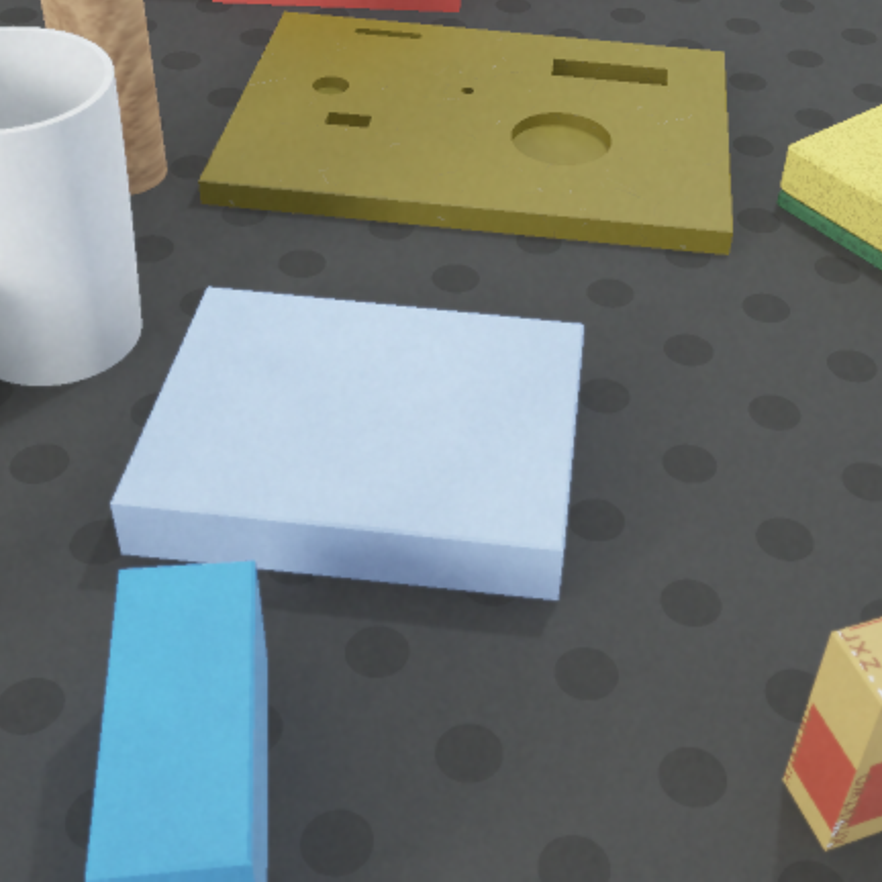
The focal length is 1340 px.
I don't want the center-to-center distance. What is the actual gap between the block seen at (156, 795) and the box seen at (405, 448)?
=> About 0.028 m
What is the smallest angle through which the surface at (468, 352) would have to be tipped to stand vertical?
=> About 90 degrees
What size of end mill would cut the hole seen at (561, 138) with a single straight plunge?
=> About 0.037 m
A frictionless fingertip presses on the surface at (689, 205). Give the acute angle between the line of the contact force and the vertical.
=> About 0 degrees
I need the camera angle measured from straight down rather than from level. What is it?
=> About 46 degrees
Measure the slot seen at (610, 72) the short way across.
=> About 0.014 m
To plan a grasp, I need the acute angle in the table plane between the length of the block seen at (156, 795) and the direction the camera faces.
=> About 6 degrees
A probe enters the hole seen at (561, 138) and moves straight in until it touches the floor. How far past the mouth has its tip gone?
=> About 0.005 m
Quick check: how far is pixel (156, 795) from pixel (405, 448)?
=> About 0.122 m
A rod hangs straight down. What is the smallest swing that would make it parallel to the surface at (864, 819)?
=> About 0 degrees
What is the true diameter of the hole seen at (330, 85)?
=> About 0.014 m
